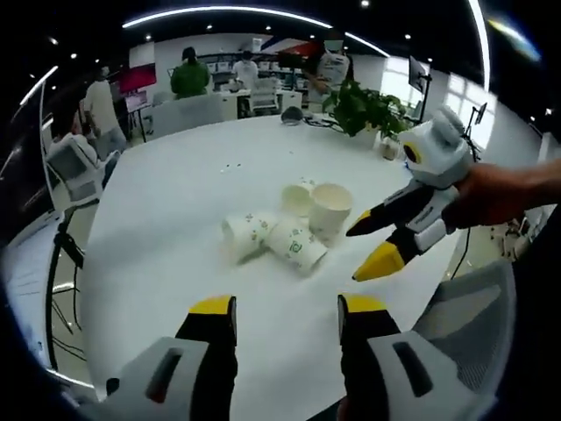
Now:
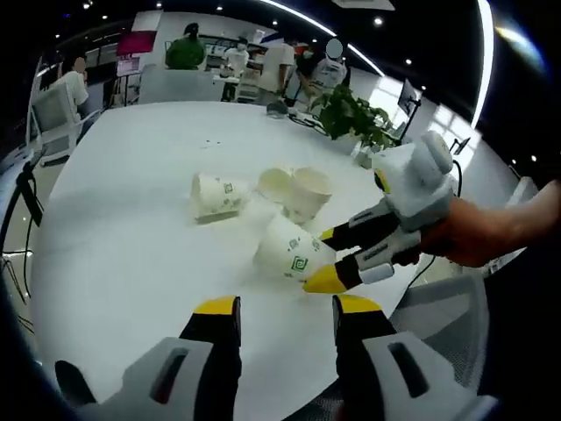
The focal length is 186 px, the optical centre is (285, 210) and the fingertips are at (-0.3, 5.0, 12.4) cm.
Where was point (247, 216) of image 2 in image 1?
[275, 237]
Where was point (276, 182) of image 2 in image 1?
[299, 197]
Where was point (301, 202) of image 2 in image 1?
[322, 217]
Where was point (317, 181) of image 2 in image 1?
[336, 197]
